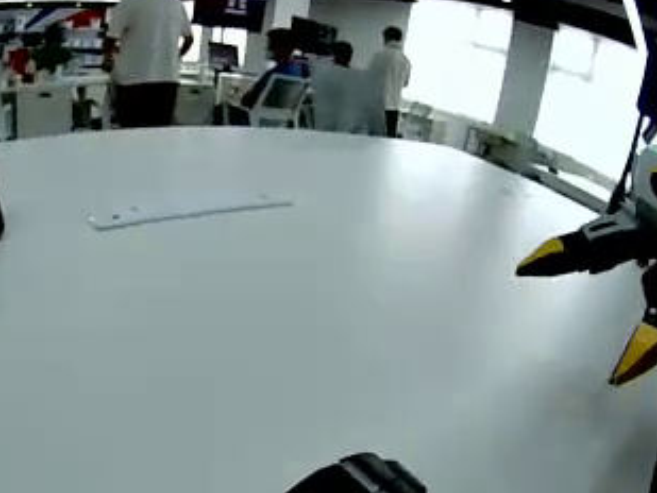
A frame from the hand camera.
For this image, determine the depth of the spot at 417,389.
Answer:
about 12.7 inches
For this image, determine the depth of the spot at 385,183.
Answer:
about 35.0 inches
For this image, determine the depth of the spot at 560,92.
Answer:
about 202.6 inches
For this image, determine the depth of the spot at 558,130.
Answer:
about 206.2 inches
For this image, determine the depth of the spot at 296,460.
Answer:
about 9.4 inches
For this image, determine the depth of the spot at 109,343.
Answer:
about 11.5 inches
